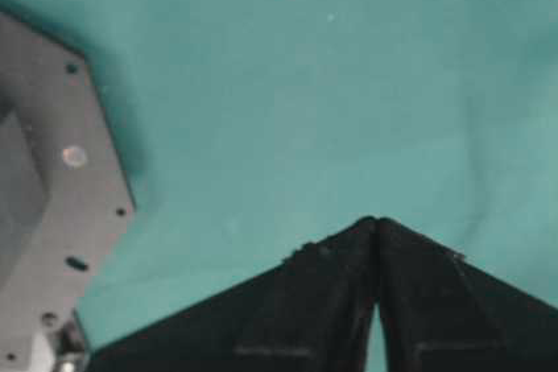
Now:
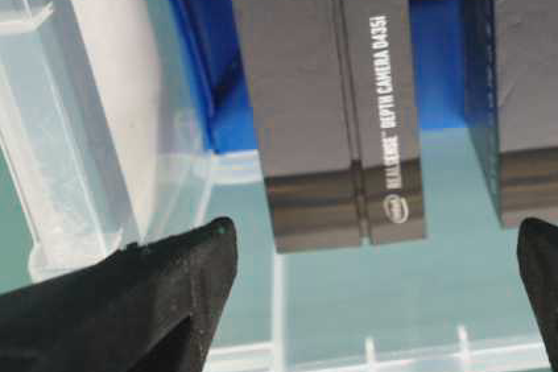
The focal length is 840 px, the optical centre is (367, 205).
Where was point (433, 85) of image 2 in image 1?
out of view
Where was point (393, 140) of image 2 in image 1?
out of view
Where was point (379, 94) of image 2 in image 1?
out of view
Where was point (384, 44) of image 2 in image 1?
out of view
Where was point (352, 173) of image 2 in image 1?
out of view
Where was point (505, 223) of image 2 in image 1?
out of view
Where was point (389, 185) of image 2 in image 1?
out of view
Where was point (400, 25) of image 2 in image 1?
out of view
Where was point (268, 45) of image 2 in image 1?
out of view
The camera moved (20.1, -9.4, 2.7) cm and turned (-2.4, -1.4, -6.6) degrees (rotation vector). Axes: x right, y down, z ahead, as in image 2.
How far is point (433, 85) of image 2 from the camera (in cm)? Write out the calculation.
Same point in image 1: out of view, so can't triangulate
Depth ~ 35.8 cm
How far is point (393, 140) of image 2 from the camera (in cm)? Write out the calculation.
Same point in image 1: out of view, so can't triangulate
Depth ~ 27.6 cm
